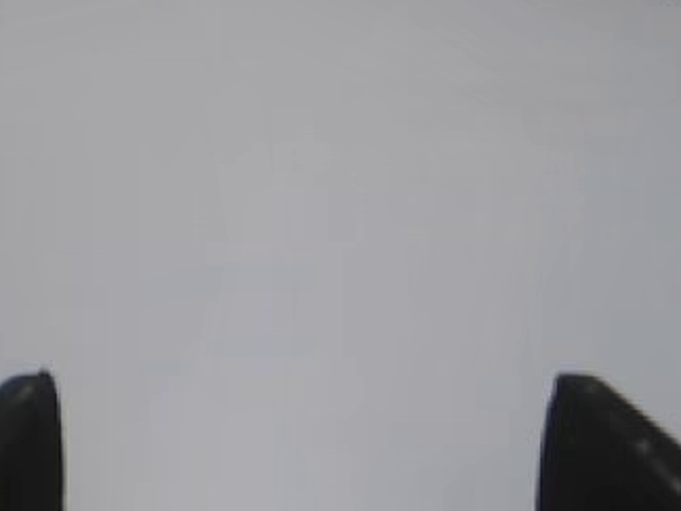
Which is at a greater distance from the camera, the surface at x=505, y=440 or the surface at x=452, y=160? The surface at x=452, y=160
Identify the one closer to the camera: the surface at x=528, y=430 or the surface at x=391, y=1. The surface at x=528, y=430
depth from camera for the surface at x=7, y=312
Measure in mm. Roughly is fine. 371 mm
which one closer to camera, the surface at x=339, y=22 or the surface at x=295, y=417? The surface at x=295, y=417
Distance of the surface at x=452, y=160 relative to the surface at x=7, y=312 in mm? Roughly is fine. 181 mm
